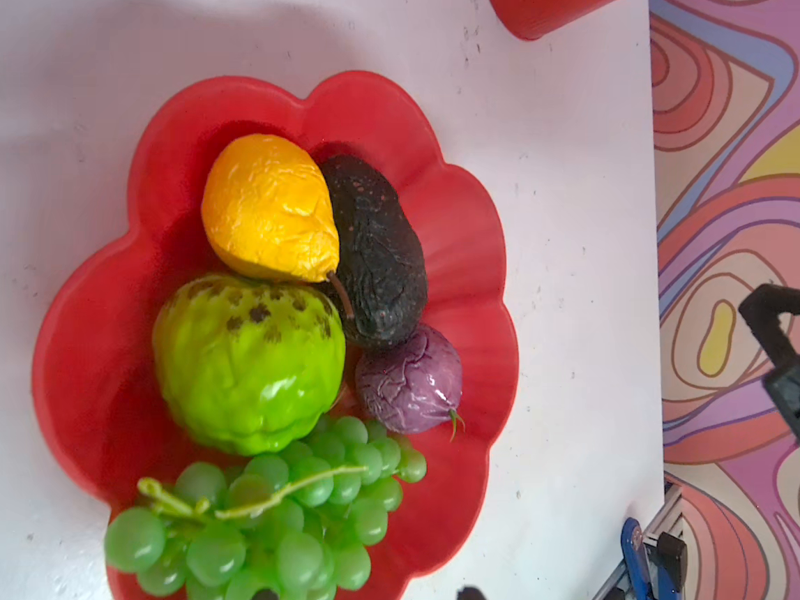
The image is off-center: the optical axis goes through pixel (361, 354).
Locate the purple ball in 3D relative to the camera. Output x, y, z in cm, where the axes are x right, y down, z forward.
(2.2, 1.3, 24.6)
